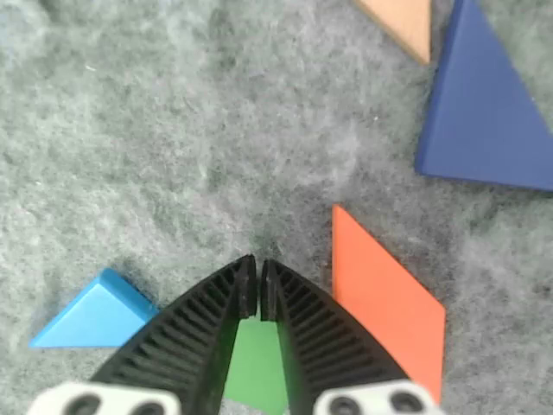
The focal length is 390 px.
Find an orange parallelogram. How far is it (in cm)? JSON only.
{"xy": [384, 303], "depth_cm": 11.9}
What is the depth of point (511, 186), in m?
0.114
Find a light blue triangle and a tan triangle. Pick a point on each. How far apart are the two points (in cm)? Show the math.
Light blue triangle: at (91, 314), depth: about 12.1 cm
Tan triangle: at (402, 21), depth: about 10.0 cm
Difference across the image: about 12.1 cm
Depth difference = 12.1 - 10.0 = 2.1 cm
Total distance = sqrt(difference across the image^2 + depth difference^2) = sqrt(12.1^2 + 2.1^2) = 12.3 cm
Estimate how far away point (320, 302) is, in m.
0.103
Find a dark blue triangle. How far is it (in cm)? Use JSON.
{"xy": [488, 121], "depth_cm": 10.8}
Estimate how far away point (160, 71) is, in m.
0.111
